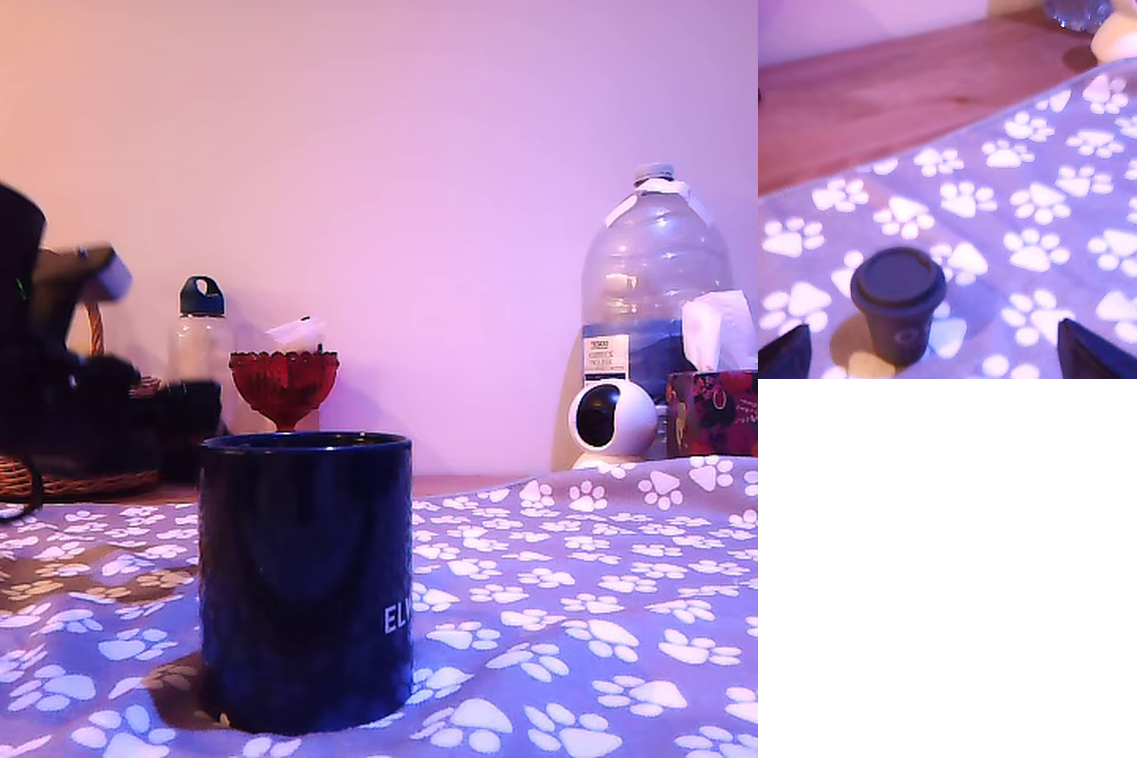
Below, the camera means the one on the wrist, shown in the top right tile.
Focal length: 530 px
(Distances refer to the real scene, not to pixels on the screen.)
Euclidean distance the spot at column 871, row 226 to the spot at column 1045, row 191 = 103 millimetres.
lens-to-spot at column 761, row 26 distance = 458 millimetres.
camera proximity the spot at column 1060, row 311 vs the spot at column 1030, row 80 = The spot at column 1060, row 311.
